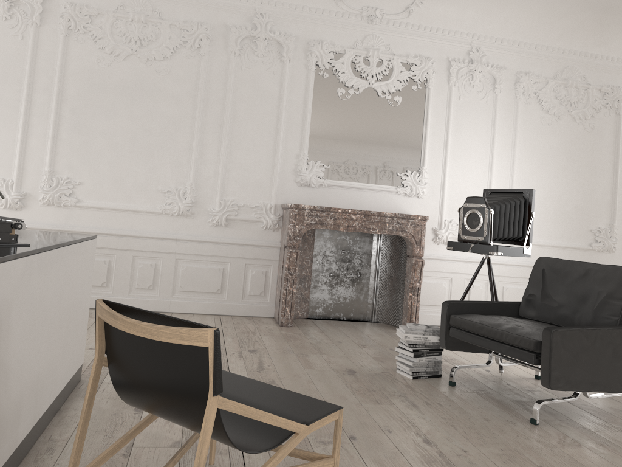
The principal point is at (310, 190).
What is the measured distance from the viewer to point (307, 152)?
19.6 ft

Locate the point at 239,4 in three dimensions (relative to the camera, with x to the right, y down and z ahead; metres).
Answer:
(-0.78, -2.03, 5.87)

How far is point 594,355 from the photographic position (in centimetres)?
326

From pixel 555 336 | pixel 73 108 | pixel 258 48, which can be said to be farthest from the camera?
pixel 258 48

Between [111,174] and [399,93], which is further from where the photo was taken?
[399,93]

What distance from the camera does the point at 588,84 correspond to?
6690mm

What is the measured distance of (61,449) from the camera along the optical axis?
2.36m

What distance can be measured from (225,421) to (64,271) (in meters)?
1.21

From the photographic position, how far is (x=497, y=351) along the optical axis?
11.3ft

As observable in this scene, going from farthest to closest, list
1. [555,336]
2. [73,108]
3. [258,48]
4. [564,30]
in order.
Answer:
[564,30] → [258,48] → [73,108] → [555,336]

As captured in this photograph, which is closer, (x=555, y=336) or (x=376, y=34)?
(x=555, y=336)

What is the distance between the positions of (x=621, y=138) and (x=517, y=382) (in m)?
4.16

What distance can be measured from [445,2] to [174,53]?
3.13 meters

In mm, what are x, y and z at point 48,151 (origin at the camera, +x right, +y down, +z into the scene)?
(-2655, -398, 5427)

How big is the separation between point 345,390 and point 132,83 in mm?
3846

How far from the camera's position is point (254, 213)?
19.1ft

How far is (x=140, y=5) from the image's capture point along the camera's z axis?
567 cm

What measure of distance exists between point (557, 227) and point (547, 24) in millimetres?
2467

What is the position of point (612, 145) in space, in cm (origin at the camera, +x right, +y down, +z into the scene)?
(380, -57, 676)

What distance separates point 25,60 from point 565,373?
18.0 ft

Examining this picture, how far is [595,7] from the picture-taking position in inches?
244

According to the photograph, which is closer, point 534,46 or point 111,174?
point 111,174

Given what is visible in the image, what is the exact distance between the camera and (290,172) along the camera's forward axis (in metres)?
5.93
